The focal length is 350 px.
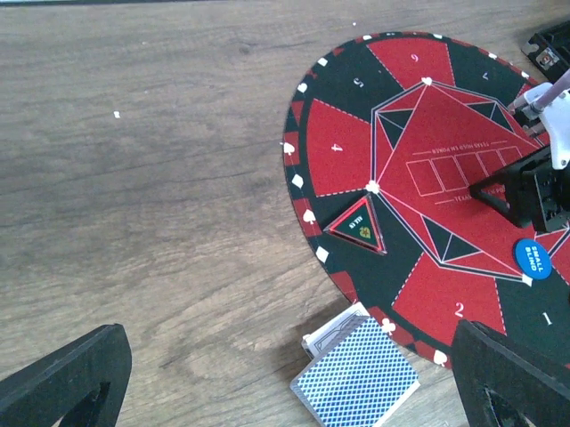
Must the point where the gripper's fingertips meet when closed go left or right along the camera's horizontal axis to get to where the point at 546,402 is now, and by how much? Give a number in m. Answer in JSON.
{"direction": "right", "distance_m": 0.045}

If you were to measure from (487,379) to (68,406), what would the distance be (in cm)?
9.0

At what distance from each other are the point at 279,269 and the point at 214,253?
0.209 ft

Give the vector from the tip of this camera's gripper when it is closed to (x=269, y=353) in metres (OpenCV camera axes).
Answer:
(-0.017, 0.085, 0.210)

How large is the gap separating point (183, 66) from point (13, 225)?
0.798ft

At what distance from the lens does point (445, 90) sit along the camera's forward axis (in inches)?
19.34

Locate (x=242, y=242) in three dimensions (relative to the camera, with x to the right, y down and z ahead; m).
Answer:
(-0.044, 0.025, 0.340)

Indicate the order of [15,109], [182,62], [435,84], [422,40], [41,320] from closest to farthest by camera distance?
[41,320]
[15,109]
[182,62]
[435,84]
[422,40]

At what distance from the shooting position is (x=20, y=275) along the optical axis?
28.6 centimetres

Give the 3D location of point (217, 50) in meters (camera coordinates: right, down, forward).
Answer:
(-0.087, -0.206, 0.430)

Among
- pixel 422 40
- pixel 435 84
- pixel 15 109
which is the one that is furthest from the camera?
pixel 422 40

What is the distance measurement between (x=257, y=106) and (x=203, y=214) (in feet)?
0.499

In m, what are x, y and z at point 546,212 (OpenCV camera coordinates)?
(0.245, -0.004, 0.327)

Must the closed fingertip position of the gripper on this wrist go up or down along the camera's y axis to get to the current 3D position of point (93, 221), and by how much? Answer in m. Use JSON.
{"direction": "up", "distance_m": 0.031}

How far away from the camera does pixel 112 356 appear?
3.36 inches

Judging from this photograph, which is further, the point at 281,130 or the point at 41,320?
the point at 281,130

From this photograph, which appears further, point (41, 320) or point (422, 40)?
point (422, 40)

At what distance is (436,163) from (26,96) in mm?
461

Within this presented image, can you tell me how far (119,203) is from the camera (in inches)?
12.92

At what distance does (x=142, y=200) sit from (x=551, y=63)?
0.637 metres

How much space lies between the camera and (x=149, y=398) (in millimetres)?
272

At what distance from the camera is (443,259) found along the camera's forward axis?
0.380 meters

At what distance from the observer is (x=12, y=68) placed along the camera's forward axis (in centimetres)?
35.8

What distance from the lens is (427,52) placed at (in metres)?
0.515

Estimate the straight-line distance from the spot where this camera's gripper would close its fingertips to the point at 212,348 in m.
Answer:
0.226

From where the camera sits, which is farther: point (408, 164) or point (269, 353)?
point (408, 164)

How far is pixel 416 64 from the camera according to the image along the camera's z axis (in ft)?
1.638
